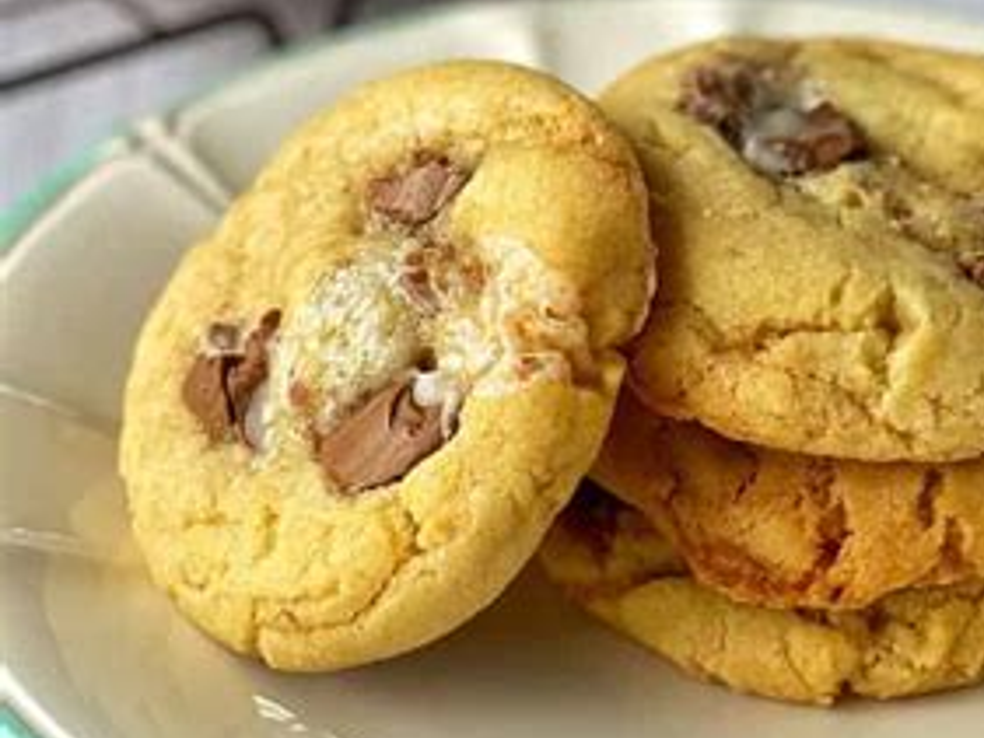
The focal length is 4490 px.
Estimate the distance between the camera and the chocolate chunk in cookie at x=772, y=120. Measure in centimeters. ~60.0 centimeters
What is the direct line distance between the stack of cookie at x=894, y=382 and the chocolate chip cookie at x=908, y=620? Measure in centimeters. ~3.9 centimeters
